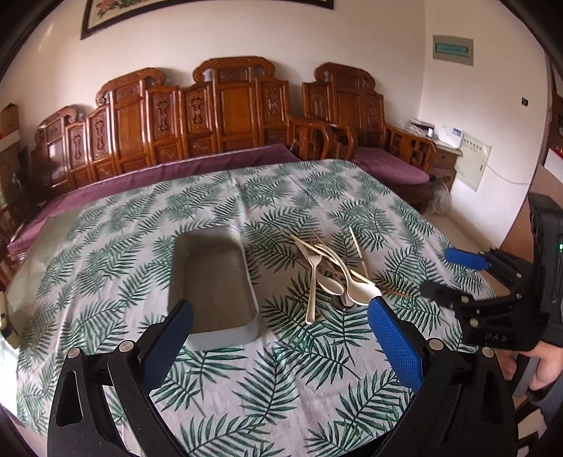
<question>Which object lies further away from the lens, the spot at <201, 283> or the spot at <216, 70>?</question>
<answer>the spot at <216, 70></answer>
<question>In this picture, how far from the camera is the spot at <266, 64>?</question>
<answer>1051mm</answer>
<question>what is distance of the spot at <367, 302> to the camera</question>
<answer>319mm</answer>
